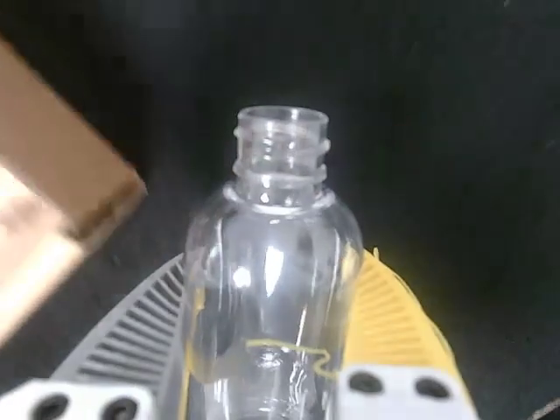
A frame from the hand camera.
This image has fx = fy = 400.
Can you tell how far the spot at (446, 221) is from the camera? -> 0.148m
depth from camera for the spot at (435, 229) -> 0.149m
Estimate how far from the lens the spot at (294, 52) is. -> 0.137m
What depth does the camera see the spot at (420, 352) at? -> 0.086m
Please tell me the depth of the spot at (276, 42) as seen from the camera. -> 0.136m
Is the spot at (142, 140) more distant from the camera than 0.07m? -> yes
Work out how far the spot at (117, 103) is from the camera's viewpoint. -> 0.146m
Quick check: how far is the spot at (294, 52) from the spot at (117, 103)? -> 0.067m
